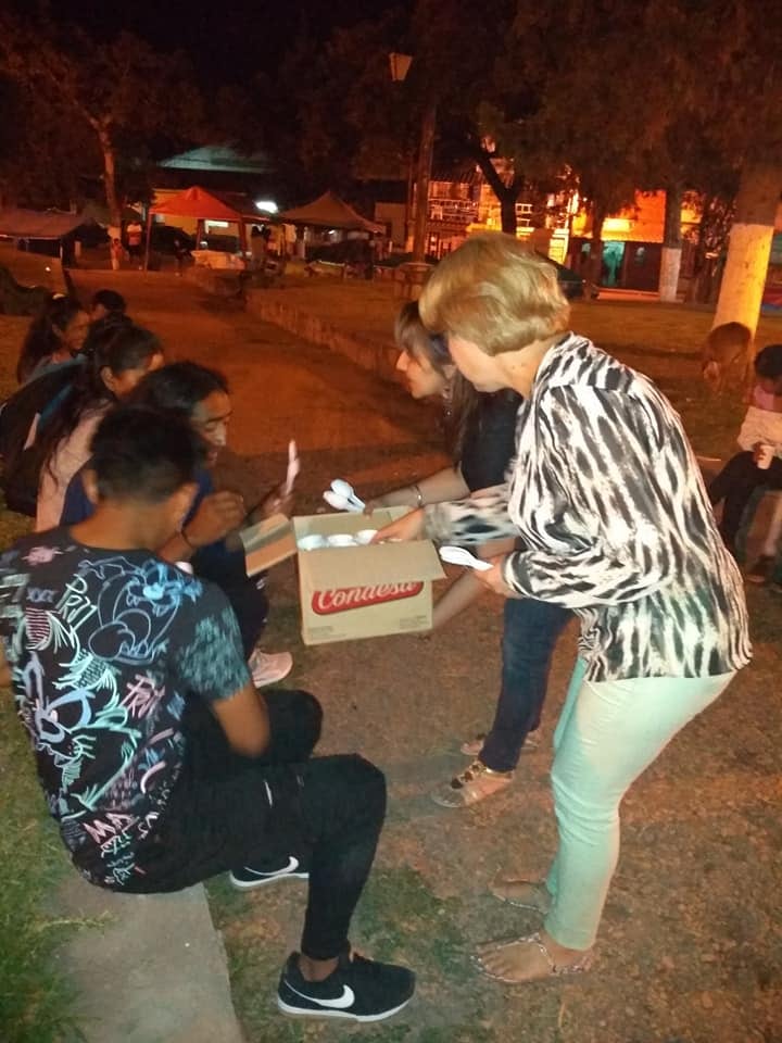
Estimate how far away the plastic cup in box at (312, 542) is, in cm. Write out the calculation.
Opposite edges: (297, 546), (327, 539)
Actual size across the line of sight ≈ 9.8 cm
Size in the image = √((327 - 297)² + (546 - 539)²) = 31 px
Focal length ≈ 880 px
Depth = focal length × actual size / size in the image = 880 × 9.8 / 31 = 278.2 cm
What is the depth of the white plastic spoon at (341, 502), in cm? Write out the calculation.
Opposite edges: (322, 496), (364, 509)
Actual size across the line of sight ≈ 15.3 cm
Size in the image = √((364 - 322)² + (509 - 496)²) = 44 px
Depth = focal length × actual size / size in the image = 880 × 15.3 / 44 = 306.0 cm
